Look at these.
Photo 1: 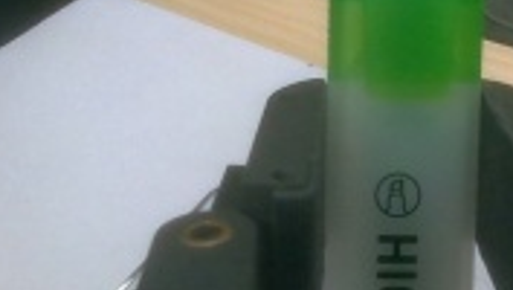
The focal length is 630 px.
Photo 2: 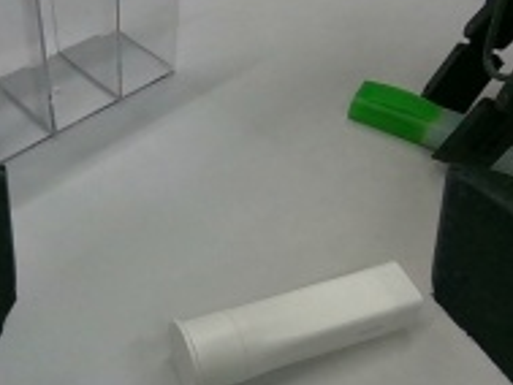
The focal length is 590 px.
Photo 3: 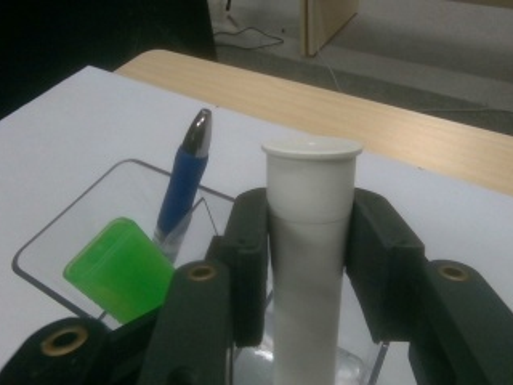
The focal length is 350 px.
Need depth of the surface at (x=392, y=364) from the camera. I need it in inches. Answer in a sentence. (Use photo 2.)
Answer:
It's roughly 8.8 inches from the lens.
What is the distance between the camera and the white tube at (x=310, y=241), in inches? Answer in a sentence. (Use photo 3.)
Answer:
Its depth is about 3.0 inches.
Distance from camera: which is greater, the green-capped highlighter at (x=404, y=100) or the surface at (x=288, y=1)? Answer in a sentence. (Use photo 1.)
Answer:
The surface at (x=288, y=1) is deeper.
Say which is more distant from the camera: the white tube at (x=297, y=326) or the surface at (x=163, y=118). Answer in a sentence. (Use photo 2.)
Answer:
I think the surface at (x=163, y=118).
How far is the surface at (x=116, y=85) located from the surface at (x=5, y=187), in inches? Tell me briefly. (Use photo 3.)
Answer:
Roughly 6.2 inches.
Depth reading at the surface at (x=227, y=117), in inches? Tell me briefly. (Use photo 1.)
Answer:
14.5 inches.
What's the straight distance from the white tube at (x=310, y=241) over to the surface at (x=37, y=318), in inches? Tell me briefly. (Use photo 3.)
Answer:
About 8.7 inches apart.
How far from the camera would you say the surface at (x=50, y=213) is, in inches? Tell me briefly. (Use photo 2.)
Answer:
9.8 inches from the camera.
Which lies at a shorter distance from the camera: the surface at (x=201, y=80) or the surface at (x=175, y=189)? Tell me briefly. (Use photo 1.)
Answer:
Closer: the surface at (x=175, y=189)
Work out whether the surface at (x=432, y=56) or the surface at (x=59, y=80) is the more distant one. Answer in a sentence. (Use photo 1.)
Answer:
The surface at (x=59, y=80) is the more distant one.
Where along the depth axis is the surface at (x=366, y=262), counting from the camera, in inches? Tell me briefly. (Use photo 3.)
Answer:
Depth: 2.9 inches.
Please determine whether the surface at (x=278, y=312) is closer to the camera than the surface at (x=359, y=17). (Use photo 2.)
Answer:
yes
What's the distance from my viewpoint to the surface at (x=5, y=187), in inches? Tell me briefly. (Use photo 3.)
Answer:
Approximately 12.2 inches.
